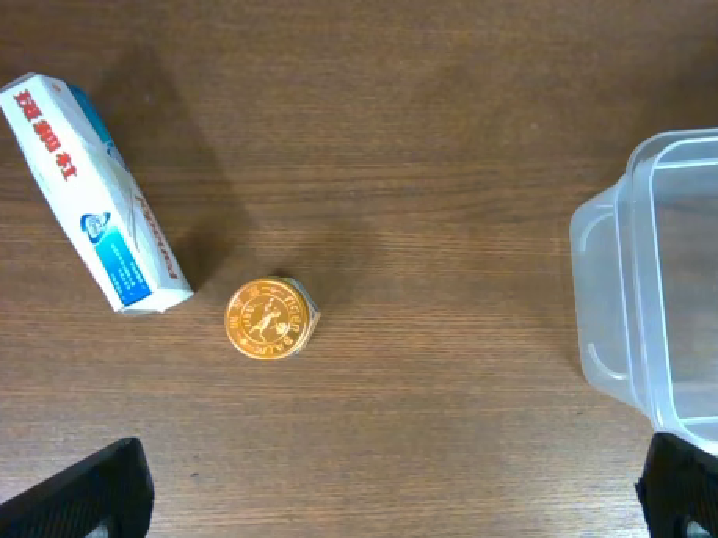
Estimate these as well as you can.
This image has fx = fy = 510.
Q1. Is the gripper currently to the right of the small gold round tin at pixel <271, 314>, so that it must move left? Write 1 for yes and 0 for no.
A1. 1

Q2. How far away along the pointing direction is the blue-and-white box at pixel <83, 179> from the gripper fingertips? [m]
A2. 0.169 m or so.

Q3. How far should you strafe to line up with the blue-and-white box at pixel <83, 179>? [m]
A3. About 0.153 m left, I think.

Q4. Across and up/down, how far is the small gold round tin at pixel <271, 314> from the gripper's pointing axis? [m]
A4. The gripper should go 0.061 m left and 0.046 m down.

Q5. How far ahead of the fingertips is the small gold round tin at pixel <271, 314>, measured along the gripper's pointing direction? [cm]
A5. 13.7 cm forward.

